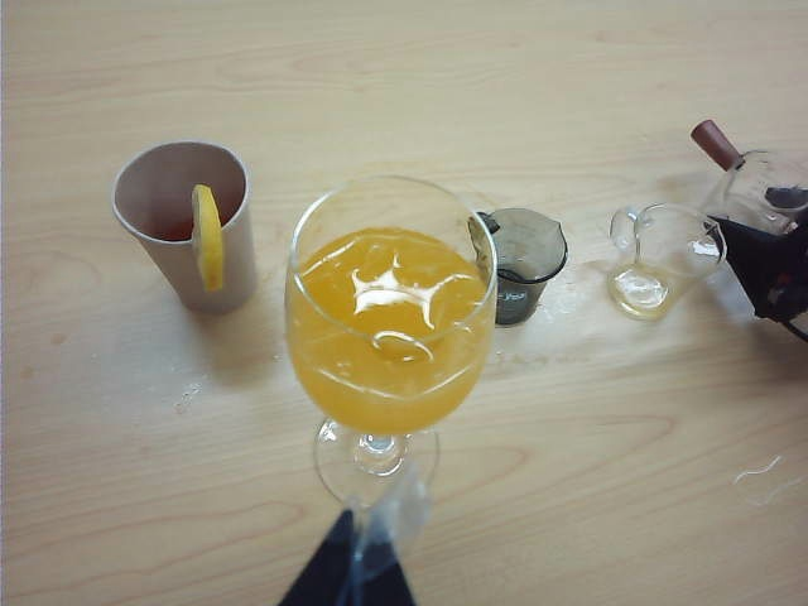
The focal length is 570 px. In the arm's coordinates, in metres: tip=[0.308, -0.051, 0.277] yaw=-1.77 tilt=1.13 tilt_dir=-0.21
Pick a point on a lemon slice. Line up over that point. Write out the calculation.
Lemon slice: at (206, 239)
Going straight down, the gripper lands: below the image
Error right in the image: about -0.088 m
Error up in the image: about 0.159 m
Image right, in the arm's axes = (cos(yaw), sin(yaw)) = (cos(-1.77), sin(-1.77)) = (-0.198, -0.980)
Image up, in the arm's axes = (-sin(yaw), cos(yaw)) = (0.980, -0.198)
Move = error right * image right + error up * image up = -0.088 * (-0.198, -0.980) + 0.159 * (0.980, -0.198) = (0.173, 0.055) m
New position = tip + move = (0.308, -0.051) + (0.173, 0.055) = (0.481, 0.004) m
Distance to move = sqrt(0.173^2 + 0.055^2) = 0.182 m
Lined up before moving (within 0.02 m)? 0.182 >= 0.02, so no
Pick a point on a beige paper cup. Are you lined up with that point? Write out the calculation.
Beige paper cup: at (153, 188)
Going straight down, the gripper lands: below the image
Error right in the image: about -0.146 m
Error up in the image: about 0.231 m
Image right, in the arm's axes = (cos(yaw), sin(yaw)) = (cos(-1.77), sin(-1.77)) = (-0.198, -0.980)
Image up, in the arm's axes = (-sin(yaw), cos(yaw)) = (0.980, -0.198)
Move = error right * image right + error up * image up = -0.146 * (-0.198, -0.980) + 0.231 * (0.980, -0.198) = (0.255, 0.097) m
New position = tip + move = (0.308, -0.051) + (0.255, 0.097) = (0.563, 0.046) m
Distance to move = sqrt(0.255^2 + 0.097^2) = 0.273 m
Lined up (within 0.02 m)? 0.273 >= 0.02, so no
